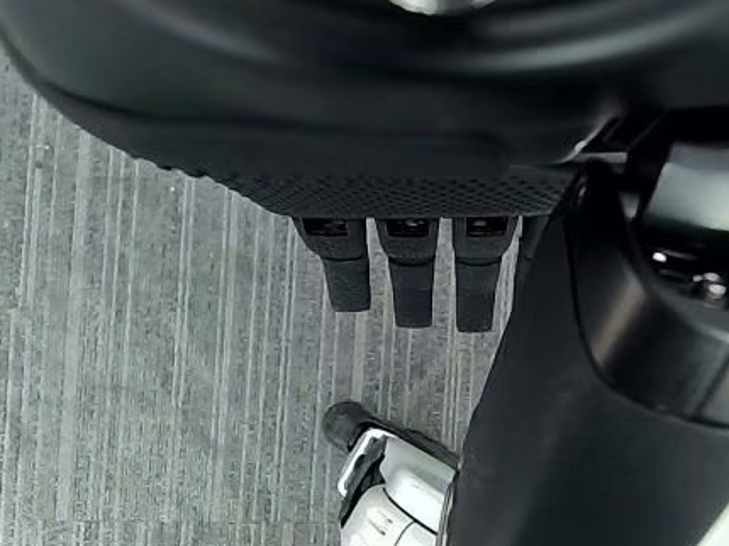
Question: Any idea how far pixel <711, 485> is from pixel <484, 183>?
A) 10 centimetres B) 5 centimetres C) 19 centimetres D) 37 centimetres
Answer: B

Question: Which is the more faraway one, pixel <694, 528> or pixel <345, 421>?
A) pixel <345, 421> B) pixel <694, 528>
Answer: A

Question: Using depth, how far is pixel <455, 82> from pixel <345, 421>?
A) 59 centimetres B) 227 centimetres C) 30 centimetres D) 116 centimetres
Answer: A

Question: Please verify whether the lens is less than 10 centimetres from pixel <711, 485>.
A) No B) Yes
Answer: B

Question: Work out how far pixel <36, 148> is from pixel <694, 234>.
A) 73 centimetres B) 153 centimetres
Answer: A

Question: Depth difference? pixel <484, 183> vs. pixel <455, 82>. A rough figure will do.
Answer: 3 centimetres

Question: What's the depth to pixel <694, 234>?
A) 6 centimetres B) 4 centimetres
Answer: A

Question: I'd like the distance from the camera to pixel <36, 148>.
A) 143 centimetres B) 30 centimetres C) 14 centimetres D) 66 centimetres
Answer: D

